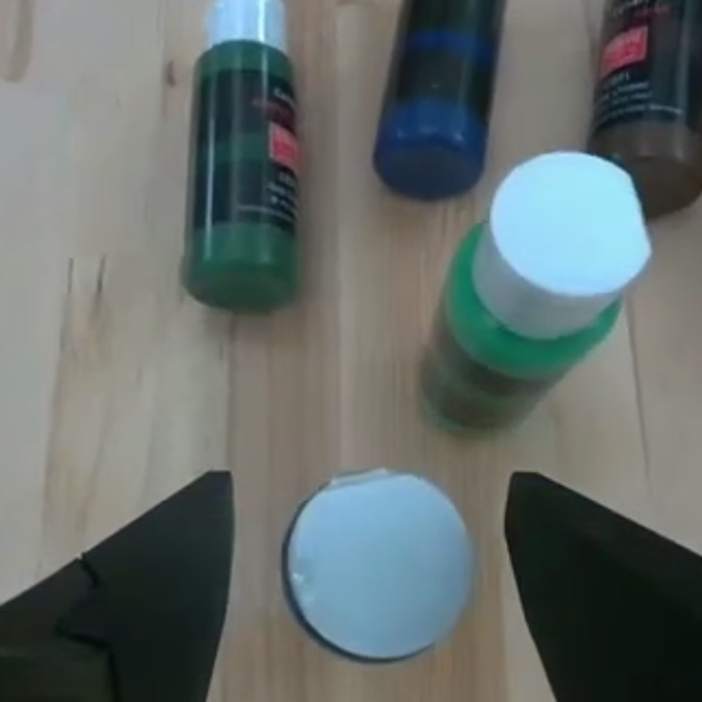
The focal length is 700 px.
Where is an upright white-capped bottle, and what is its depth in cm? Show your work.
Location: (378, 566)
Opposite edges: (282, 566), (473, 566)
Span in pixels = 473 - 282 = 191 px
Real span ≈ 2.8 cm
Depth = focal length · real span / span in pixels = 700 · 2.8 / 191 = 10.3 cm
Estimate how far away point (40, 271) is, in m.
0.227
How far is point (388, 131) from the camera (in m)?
0.206
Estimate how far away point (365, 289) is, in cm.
22.1
